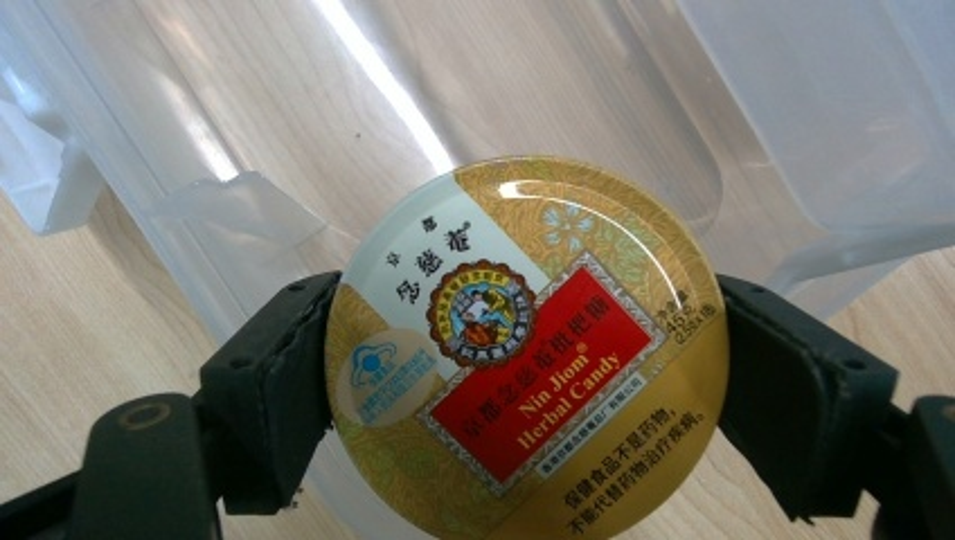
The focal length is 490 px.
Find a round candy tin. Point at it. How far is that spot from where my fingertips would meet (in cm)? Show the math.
Where the fingertips would meet: at (515, 298), depth ≈ 11.2 cm
Round candy tin: at (528, 352), depth ≈ 7.6 cm
Ahead = object depth - fingertip depth = 7.6 - 11.2 = -3.6 cm
Right of the fingertips ≈ -0.1 cm
Down from the fingertips ≈ 0.6 cm
Total distance = √(ahead² + right² + down²) = √((-3.6)² + (-0.1)² + 0.6²) = 3.7 cm
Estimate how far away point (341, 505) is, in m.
0.20
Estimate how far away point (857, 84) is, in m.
0.23
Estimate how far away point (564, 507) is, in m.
0.08
